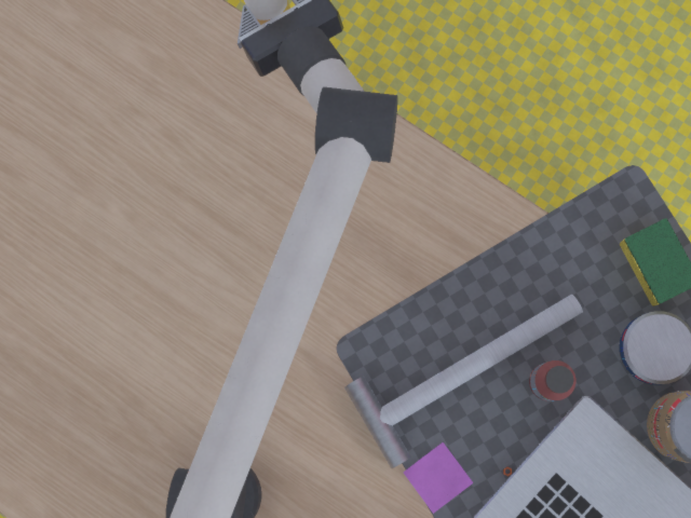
the hammer @ (449, 379) range from camera (m) = 1.3
Distance (point (448, 485), point (688, 223)) (m) = 1.1
distance from camera to the tile @ (437, 477) (m) = 1.3
the can @ (658, 348) range from camera (m) = 1.3
nearest to cam (the bottle @ (552, 381)|point (688, 223)) = bottle @ (552, 381)
distance from camera to point (58, 183) (m) = 1.4
depth reading for point (529, 496) (m) = 1.3
